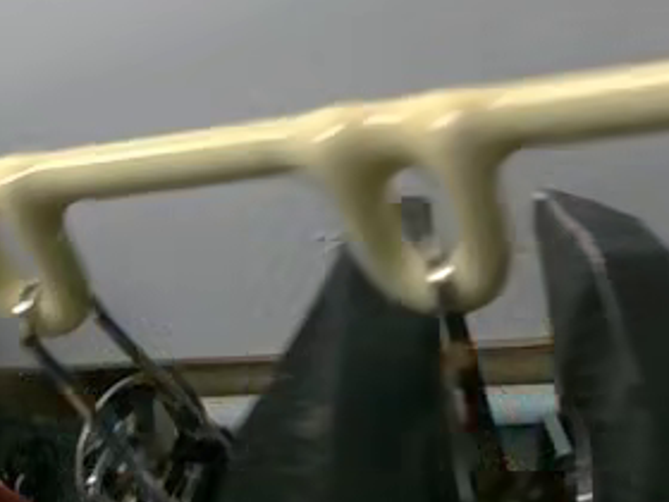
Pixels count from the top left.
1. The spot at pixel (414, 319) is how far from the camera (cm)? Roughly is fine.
Roughly 8cm.
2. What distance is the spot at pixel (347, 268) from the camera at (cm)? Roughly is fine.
Somewhere near 8cm.
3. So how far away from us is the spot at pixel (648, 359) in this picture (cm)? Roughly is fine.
I'd estimate 7cm.
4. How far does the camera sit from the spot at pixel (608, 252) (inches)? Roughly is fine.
It's roughly 3in from the lens.
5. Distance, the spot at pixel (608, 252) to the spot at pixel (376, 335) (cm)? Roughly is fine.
Estimated: 2cm.
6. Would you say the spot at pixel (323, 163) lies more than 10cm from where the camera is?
no
